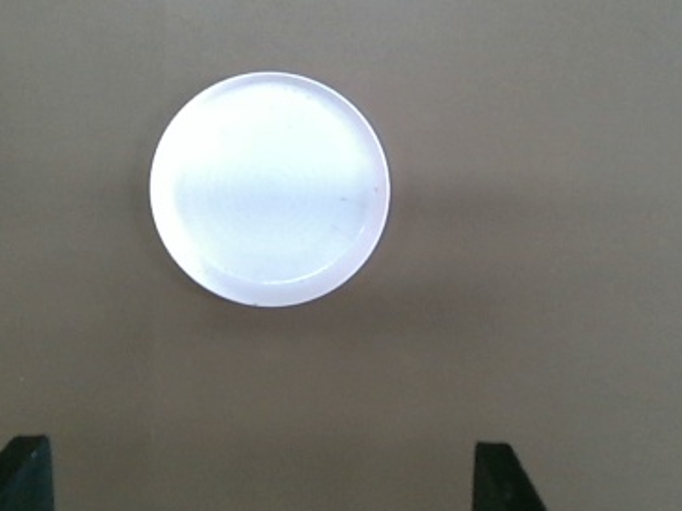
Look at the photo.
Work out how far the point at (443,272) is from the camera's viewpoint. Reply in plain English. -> The camera is 597 mm from the point at (443,272).
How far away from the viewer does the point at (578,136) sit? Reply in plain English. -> That's 573 mm.
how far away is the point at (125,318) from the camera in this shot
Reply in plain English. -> Its depth is about 594 mm.
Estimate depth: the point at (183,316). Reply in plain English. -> I'd say 596 mm.
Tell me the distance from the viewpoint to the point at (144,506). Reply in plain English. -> I'd say 641 mm.
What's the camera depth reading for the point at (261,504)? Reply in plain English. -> About 646 mm.
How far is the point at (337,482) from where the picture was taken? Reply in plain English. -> About 643 mm.
